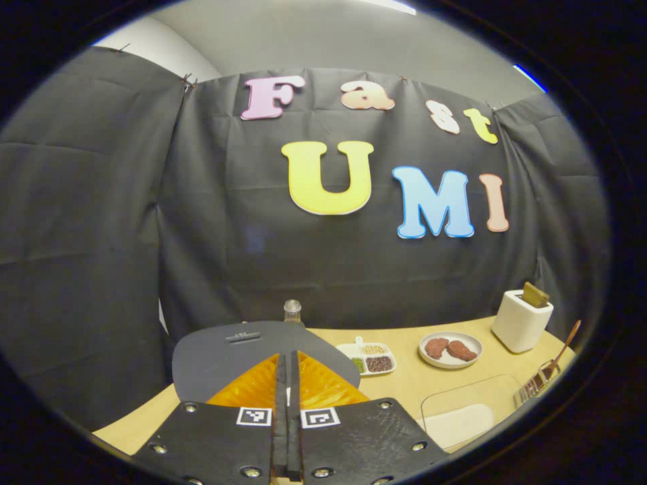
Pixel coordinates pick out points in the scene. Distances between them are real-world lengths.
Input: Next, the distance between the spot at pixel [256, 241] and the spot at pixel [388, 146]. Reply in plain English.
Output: The 3D distance between the spot at pixel [256, 241] and the spot at pixel [388, 146] comes to 71.2 cm.
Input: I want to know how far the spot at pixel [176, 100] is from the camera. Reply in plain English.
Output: The spot at pixel [176, 100] sits 70.2 cm from the camera.
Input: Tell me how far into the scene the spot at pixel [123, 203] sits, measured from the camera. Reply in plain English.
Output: The distance between the lens and the spot at pixel [123, 203] is 53.5 cm.
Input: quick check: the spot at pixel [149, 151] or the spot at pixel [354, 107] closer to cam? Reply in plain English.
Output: Comparing the spot at pixel [149, 151] and the spot at pixel [354, 107], the smaller distance from the camera belongs to the spot at pixel [149, 151].
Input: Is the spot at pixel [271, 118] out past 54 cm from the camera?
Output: yes
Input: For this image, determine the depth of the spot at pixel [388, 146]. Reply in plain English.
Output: Measured from the camera, the spot at pixel [388, 146] is 81.4 cm away.
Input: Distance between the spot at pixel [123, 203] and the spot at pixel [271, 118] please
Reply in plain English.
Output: Between the spot at pixel [123, 203] and the spot at pixel [271, 118], the distance is 74.9 cm.
